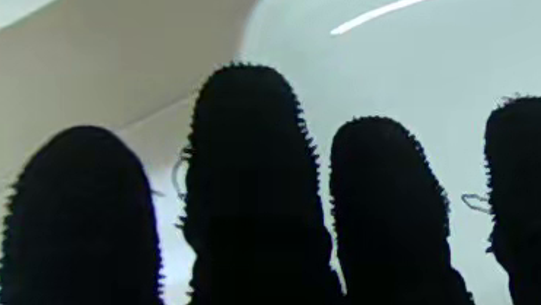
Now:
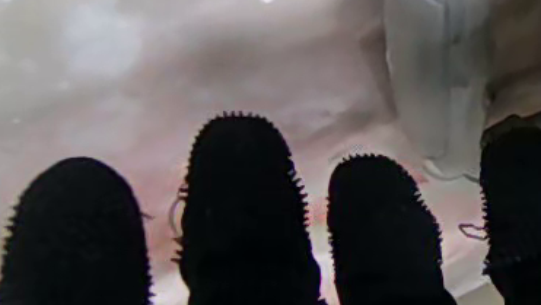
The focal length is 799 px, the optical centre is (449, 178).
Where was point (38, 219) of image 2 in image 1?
on the gripper
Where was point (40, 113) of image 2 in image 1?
out of view
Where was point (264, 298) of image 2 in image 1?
on the gripper
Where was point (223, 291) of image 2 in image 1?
on the gripper
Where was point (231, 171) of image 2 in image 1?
on the gripper
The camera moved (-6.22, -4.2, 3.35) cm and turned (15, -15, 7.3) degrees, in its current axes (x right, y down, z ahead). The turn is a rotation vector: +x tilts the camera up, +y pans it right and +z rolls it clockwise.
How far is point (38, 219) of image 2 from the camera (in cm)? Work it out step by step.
Match in image 1: it moves with the camera, so can't triangulate
Estimated depth ≈ 9.8 cm
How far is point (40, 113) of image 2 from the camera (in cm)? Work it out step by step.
Match in image 1: out of view, so can't triangulate
Estimated depth ≈ 13.5 cm
